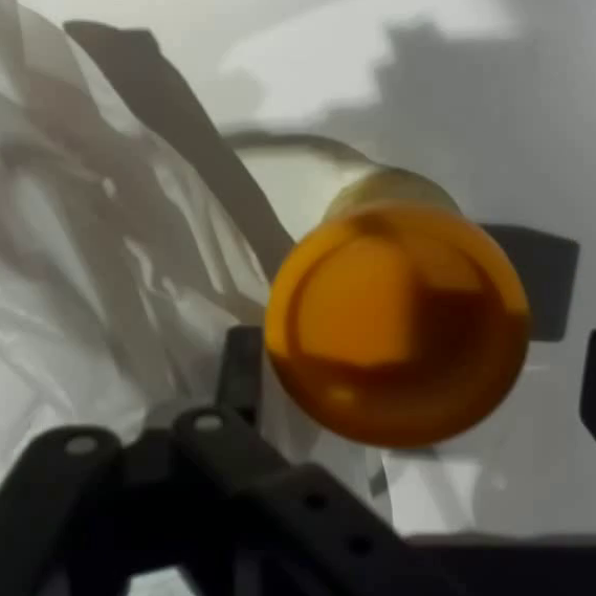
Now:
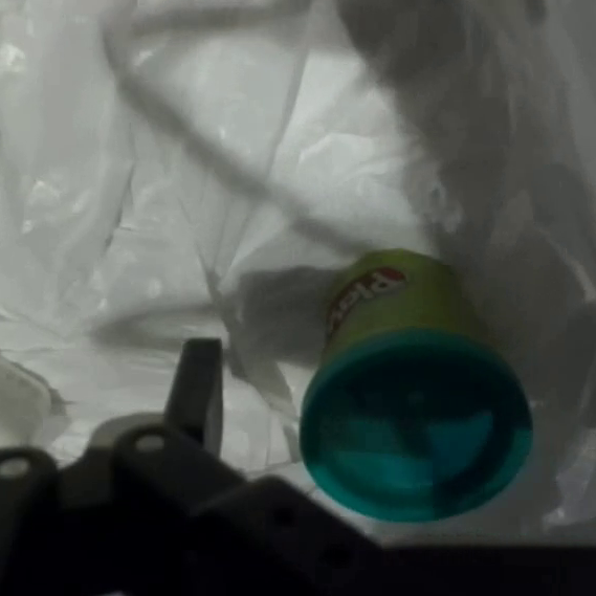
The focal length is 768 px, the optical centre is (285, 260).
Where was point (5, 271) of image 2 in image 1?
out of view
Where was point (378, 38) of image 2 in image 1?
hidden
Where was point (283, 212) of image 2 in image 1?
hidden
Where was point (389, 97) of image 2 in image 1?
hidden
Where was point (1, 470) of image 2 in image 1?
on the gripper
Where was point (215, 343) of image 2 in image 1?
on the gripper
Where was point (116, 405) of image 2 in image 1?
out of view
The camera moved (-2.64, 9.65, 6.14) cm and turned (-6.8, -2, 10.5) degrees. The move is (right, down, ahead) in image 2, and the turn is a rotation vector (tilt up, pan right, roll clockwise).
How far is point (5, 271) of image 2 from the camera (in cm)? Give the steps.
In image 1: out of view, so can't triangulate
Depth ≈ 21.9 cm
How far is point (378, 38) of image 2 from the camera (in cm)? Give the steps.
In image 1: hidden, so can't triangulate
Depth ≈ 18.2 cm
